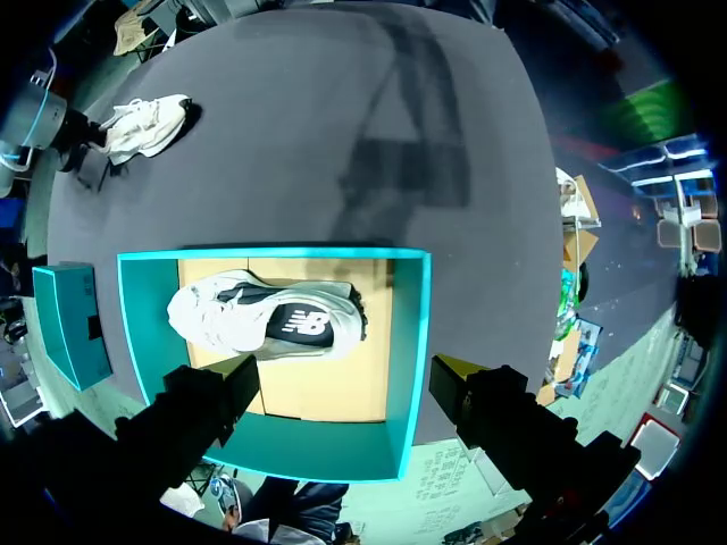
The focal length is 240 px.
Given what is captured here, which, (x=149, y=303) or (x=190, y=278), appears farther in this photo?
(x=190, y=278)

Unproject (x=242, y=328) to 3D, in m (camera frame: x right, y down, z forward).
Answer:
(-0.120, 0.061, 0.232)

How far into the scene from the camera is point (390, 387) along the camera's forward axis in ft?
1.10

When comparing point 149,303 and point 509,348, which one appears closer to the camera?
point 149,303

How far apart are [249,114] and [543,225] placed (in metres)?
0.56

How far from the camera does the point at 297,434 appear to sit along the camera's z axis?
317 millimetres

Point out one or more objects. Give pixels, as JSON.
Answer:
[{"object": "boxed shoe", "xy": [267, 321]}]

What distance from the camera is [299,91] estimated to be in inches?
12.32

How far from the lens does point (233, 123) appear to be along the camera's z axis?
31.6 centimetres

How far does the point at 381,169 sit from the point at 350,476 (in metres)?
0.44

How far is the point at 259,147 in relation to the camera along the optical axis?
32.2 cm

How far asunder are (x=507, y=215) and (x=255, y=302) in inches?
15.69

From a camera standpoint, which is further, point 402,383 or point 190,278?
point 190,278

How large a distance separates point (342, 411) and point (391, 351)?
0.14 m

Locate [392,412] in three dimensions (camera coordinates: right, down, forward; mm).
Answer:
(55, 206, 306)

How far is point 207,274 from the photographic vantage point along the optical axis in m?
0.33

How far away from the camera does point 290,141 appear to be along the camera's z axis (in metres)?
0.32

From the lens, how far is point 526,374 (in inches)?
14.47
